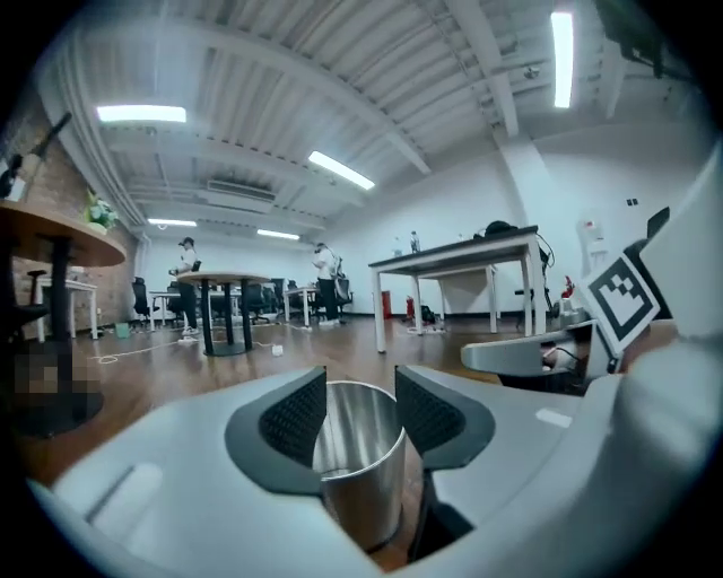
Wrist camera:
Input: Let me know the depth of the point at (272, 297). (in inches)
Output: 220.5 in.
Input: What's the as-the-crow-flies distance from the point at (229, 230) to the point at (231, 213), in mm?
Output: 664 mm.
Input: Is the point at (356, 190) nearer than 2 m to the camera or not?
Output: No.
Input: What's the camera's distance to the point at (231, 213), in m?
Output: 3.683 m.
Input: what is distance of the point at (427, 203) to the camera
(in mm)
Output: 2909 mm.
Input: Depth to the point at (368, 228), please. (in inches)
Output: 157.7 in.
